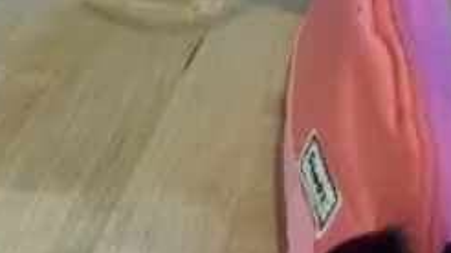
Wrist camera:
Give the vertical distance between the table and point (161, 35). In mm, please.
roughly 0 millimeters
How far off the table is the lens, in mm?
roughly 236 millimeters
